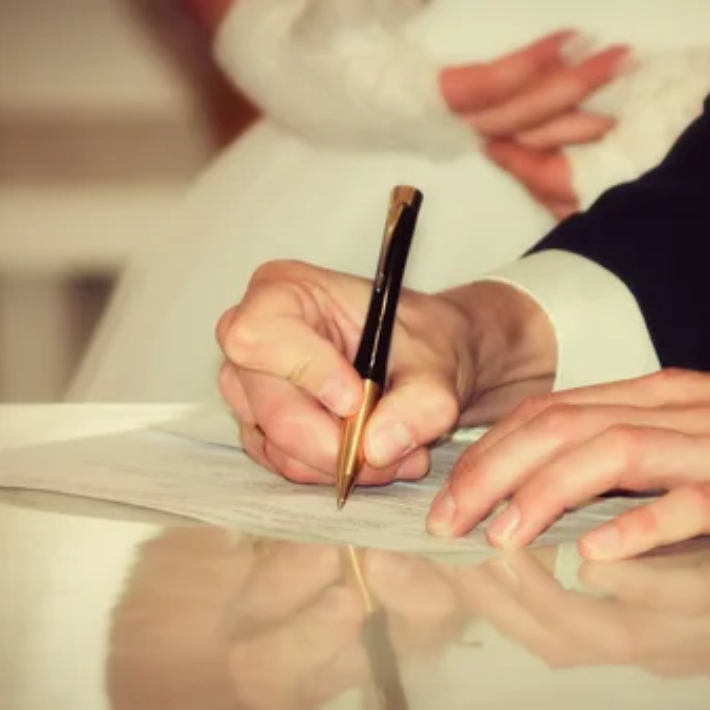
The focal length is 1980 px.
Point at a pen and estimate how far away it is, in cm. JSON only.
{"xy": [378, 333], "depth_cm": 79.0}
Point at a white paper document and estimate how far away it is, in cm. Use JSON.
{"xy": [239, 489], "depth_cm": 77.4}
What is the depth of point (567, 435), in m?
0.747
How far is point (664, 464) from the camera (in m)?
0.746
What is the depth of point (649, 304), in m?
0.962
